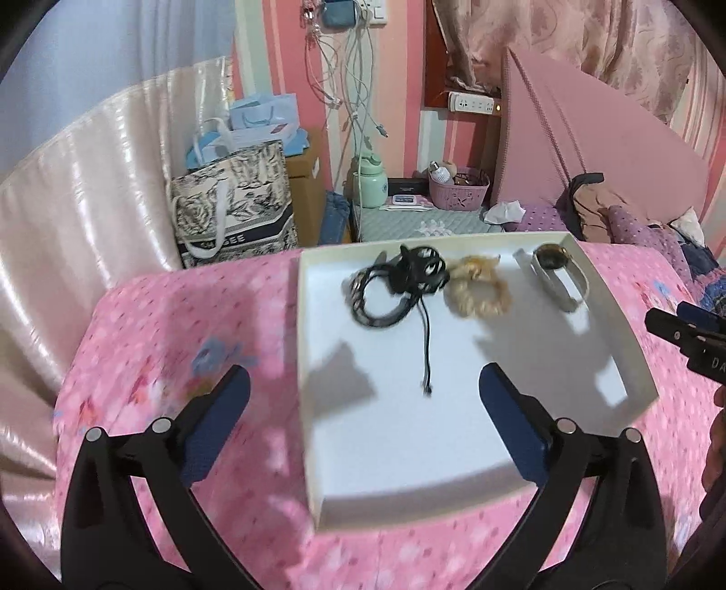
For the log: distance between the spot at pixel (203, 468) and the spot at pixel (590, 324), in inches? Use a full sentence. Between the spot at pixel (203, 468) and the spot at pixel (590, 324), the distance is 13.5 inches.
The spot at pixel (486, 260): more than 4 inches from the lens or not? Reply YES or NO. YES
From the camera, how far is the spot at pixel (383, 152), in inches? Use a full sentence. From where the picture was taken, the spot at pixel (383, 152) is about 32.1 inches away.
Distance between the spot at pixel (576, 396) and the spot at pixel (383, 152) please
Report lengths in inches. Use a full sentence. The straight-line distance between the spot at pixel (576, 396) and the spot at pixel (383, 152) is 32.8 inches.
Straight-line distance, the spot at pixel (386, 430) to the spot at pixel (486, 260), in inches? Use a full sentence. The vector from the spot at pixel (386, 430) to the spot at pixel (486, 260) has a length of 7.2 inches.
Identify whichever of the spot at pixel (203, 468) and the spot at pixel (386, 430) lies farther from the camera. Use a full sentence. Of the pair the spot at pixel (203, 468) and the spot at pixel (386, 430), the one farther out is the spot at pixel (386, 430).
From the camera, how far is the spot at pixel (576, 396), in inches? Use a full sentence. The image puts the spot at pixel (576, 396) at a depth of 7.3 inches.
